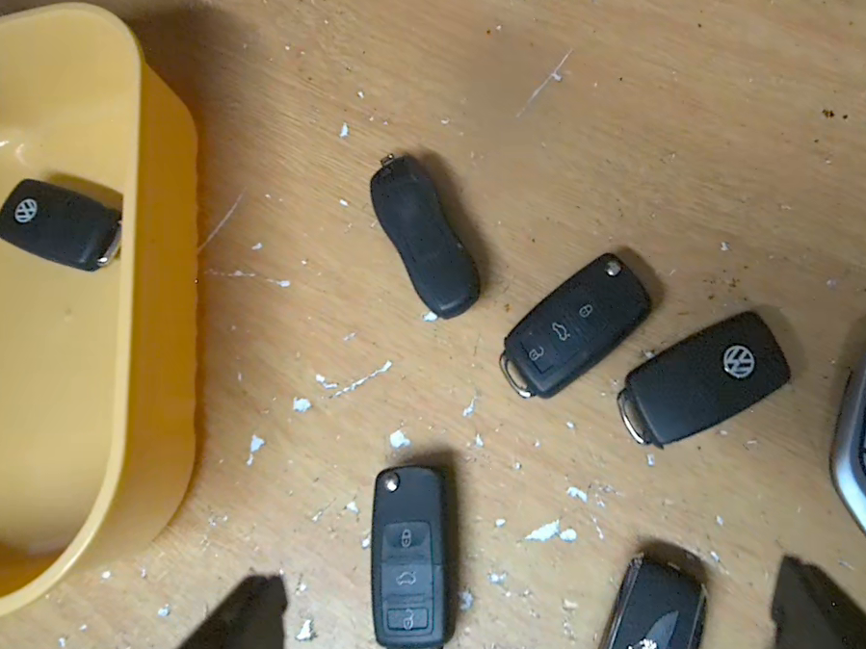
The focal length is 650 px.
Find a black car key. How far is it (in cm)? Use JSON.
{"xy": [595, 308], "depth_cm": 27.7}
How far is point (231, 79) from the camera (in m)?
0.36
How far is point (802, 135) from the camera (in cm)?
30.6
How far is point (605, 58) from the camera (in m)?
0.33
